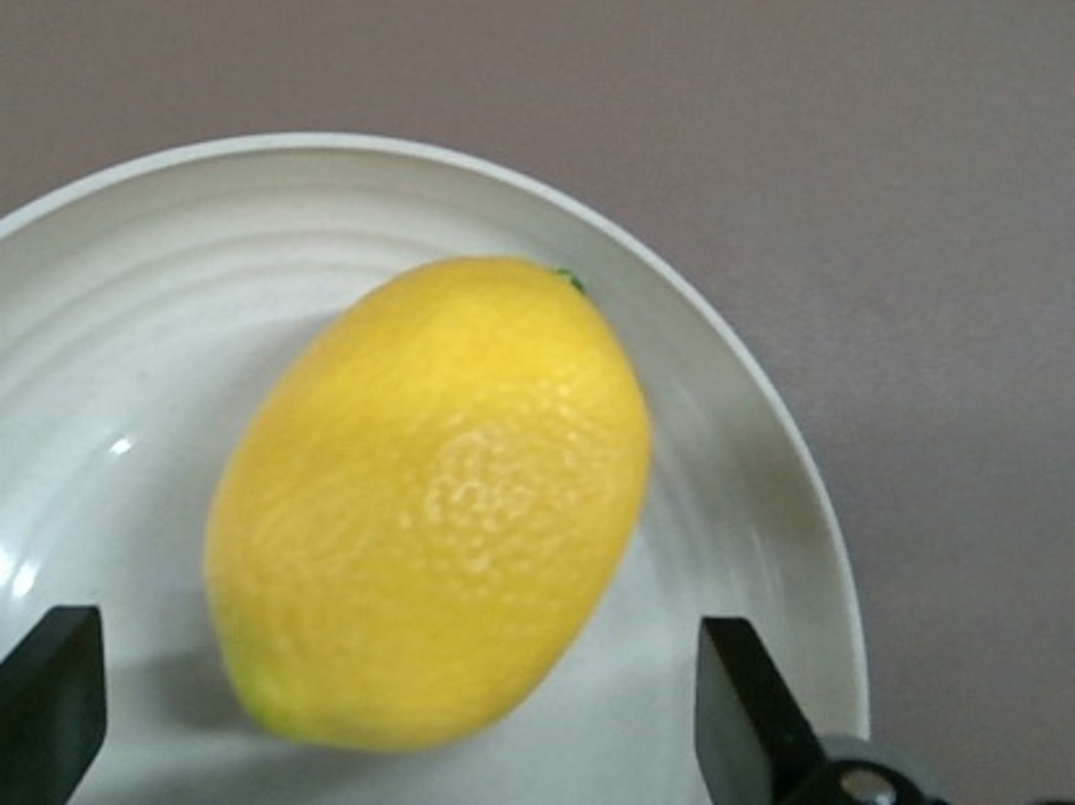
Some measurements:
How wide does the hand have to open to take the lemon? 7.7 centimetres
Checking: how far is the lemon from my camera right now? 13.3 centimetres
